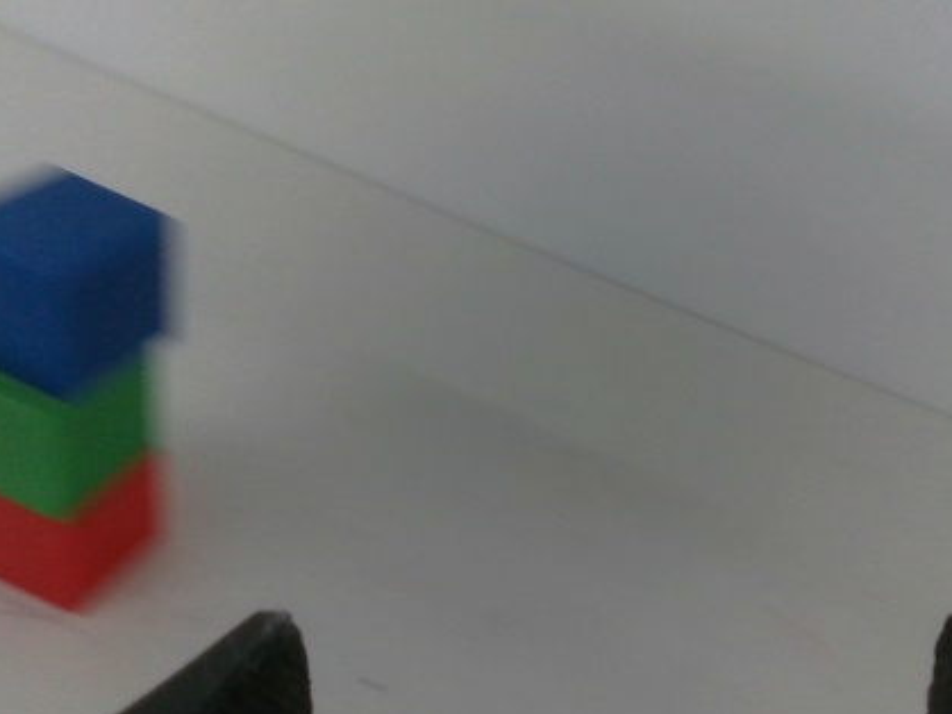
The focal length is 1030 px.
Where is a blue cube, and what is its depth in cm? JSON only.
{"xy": [57, 248], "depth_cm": 32.7}
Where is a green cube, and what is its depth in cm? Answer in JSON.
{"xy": [42, 446], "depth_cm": 34.7}
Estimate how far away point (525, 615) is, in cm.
43.7
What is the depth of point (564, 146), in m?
0.640
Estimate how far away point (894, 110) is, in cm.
55.5
